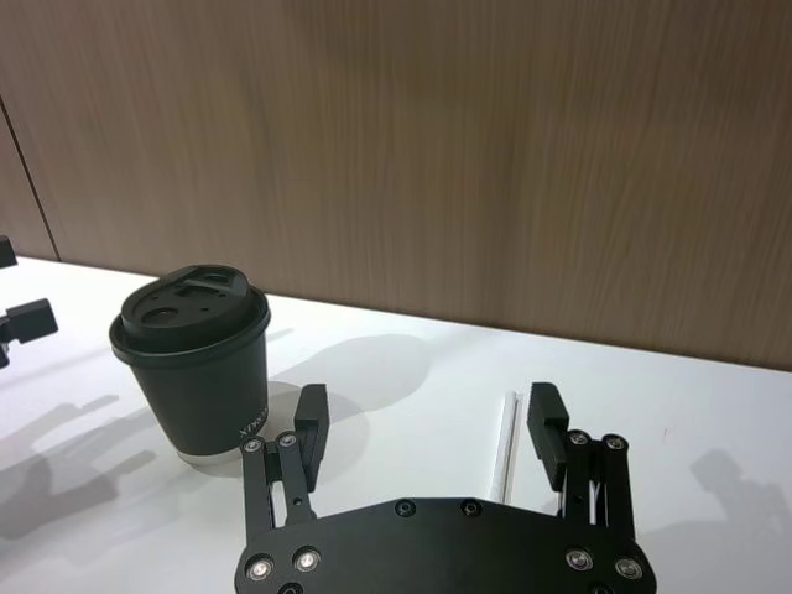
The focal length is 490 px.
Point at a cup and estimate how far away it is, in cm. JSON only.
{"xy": [199, 360], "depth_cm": 25.7}
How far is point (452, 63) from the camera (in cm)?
35.5
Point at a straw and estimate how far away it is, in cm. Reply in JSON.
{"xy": [505, 444], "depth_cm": 32.3}
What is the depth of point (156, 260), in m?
0.550
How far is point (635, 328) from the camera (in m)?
0.409
